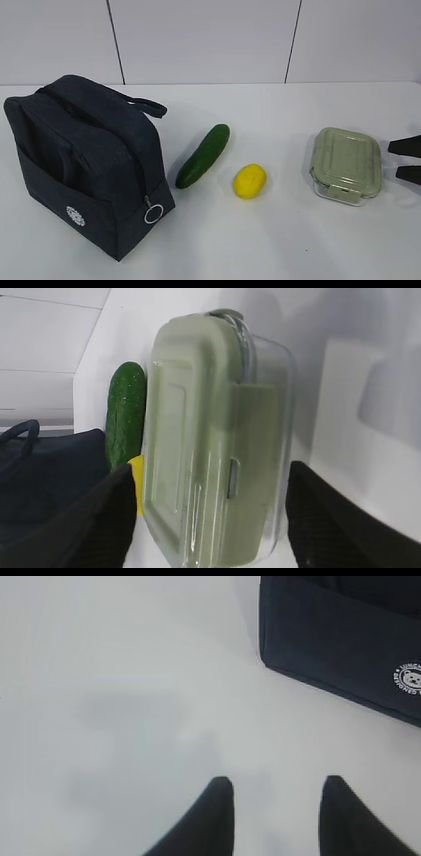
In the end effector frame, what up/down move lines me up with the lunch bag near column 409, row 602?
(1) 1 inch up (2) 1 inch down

(1) 1 inch up

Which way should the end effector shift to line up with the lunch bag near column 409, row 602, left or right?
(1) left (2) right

(2) right

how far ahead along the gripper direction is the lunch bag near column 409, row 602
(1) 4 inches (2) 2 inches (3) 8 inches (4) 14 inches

(3) 8 inches

